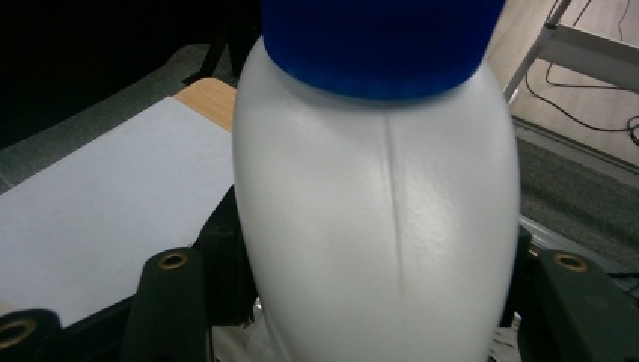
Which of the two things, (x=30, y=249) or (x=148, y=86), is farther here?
(x=148, y=86)

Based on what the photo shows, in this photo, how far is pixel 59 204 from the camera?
366 mm

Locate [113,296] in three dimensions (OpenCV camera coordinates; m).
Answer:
(-0.194, 0.110, 0.308)

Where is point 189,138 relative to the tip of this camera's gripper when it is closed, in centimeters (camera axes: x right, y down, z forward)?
(-18.3, -6.4, 32.6)

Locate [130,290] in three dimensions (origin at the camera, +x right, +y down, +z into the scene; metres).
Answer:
(-0.181, 0.106, 0.313)

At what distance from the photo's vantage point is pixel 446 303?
0.061 metres

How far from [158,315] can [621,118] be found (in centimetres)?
206.9

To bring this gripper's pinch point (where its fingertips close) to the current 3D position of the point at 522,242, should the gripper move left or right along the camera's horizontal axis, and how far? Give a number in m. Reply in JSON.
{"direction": "right", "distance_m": 0.038}

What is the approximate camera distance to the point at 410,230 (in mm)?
64

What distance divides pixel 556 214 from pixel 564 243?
132 mm

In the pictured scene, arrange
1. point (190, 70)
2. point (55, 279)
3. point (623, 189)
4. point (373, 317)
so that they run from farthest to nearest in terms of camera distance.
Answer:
point (190, 70) → point (623, 189) → point (55, 279) → point (373, 317)

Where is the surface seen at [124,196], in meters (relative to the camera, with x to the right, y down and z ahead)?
(-0.225, 0.019, 0.376)

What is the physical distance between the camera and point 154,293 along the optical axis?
61 mm

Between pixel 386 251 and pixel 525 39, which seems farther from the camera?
pixel 525 39

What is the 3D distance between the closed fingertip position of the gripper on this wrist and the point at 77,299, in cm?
32.2

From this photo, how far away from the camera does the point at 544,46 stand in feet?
4.204

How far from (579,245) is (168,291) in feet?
4.543

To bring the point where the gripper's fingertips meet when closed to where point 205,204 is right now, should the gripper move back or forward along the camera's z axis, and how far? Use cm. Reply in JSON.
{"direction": "forward", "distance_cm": 26.5}

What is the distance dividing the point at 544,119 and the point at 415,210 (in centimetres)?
176.2

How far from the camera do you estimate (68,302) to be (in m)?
0.303

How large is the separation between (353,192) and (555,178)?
4.954ft

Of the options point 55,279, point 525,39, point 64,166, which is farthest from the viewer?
point 525,39

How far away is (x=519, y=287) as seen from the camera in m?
0.074

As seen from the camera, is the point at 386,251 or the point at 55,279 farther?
the point at 55,279

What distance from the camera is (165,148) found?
424mm

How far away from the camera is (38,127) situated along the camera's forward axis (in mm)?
1237

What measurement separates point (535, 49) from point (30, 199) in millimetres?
1604
